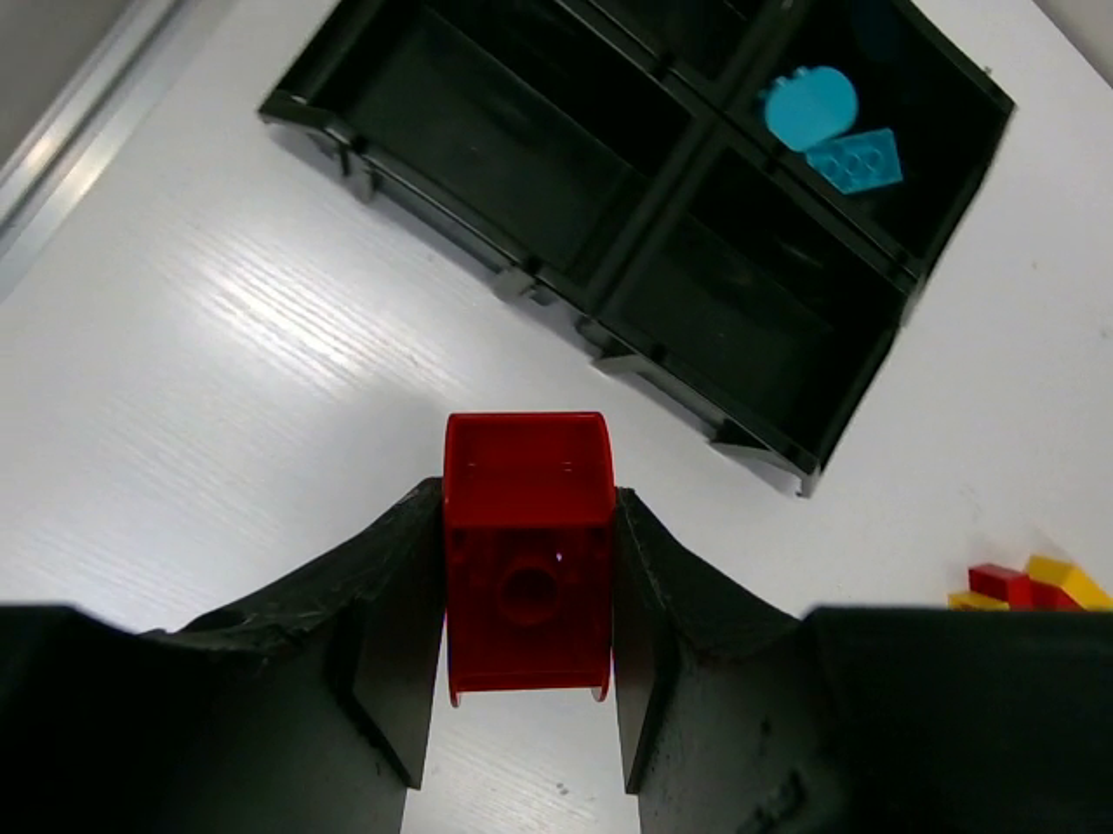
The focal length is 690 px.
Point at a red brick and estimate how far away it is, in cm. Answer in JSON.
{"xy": [526, 553], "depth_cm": 13.3}
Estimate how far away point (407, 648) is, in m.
0.102
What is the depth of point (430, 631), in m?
0.121
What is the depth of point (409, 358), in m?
0.372
